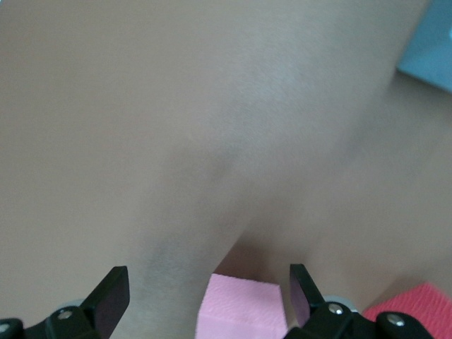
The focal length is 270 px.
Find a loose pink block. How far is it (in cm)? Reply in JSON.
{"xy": [236, 307], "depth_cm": 20.1}
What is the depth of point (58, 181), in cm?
24.7
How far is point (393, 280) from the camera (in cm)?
22.9
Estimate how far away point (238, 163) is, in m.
0.231
